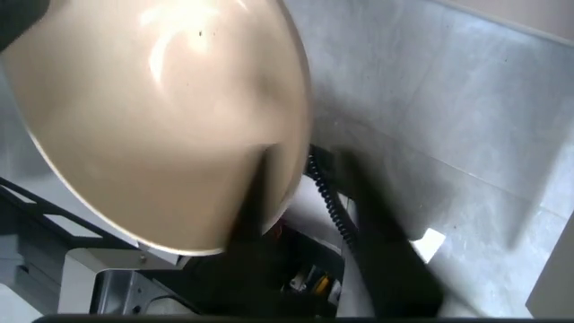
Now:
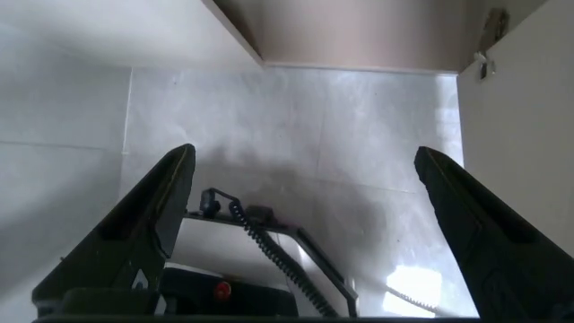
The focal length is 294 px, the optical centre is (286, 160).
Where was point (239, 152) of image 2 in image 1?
[317, 82]
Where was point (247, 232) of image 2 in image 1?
[318, 187]
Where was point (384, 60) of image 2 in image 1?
[554, 24]
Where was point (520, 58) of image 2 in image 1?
out of view
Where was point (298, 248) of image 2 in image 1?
hidden
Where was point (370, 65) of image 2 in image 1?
[531, 27]
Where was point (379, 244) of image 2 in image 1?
[433, 224]
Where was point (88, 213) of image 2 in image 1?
hidden
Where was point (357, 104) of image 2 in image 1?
[476, 66]
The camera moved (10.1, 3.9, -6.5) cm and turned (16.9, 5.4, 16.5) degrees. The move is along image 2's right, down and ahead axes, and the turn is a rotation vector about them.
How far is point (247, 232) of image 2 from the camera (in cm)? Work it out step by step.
In image 1: (318, 187)
Lens distortion: small
Corrected for the turn = (318, 187) rotated by (-16.9, -5.4, -16.5) degrees = (311, 271)
Disparity in x = 311 − 247 = 64 px
Pixels from centre = 311 − 286 = 25 px
Depth = (focal length × move right − pixels from centre × move ahead) ÷ disparity = (294 × 10.1 − 25 × (-6.5)) ÷ 64 = (2969.4 − (-162.5)) ÷ 64 = 3131.9 ÷ 64 = 48.9 cm
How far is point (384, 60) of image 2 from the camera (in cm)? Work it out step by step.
In image 1: (554, 24)
Lens distortion: small
Corrected for the turn = (554, 24) rotated by (-16.9, -5.4, -16.5) degrees = (454, 70)
Disparity in x = 454 − 384 = 70 px
Pixels from centre = 454 − 286 = 168 px
Depth = (focal length × move right − pixels from centre × move ahead) ÷ disparity = (294 × 10.1 − 168 × (-6.5)) ÷ 70 = (2969.4 − (-1092)) ÷ 70 = 4061.4 ÷ 70 = 58.0 cm
